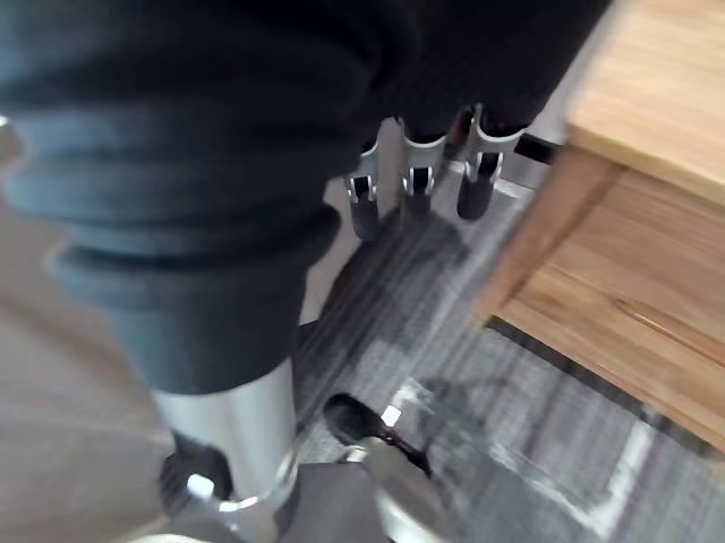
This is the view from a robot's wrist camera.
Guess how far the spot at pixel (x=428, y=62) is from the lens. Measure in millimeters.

~77 mm.

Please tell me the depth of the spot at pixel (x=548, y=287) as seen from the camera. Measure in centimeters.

~49.3 cm.

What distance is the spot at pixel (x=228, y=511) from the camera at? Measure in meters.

~0.153 m.

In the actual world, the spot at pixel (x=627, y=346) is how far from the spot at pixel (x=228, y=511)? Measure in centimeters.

~56.7 cm.

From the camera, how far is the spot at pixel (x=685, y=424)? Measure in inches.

~23.2 in.

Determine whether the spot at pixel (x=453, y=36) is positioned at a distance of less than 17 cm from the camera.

Yes.

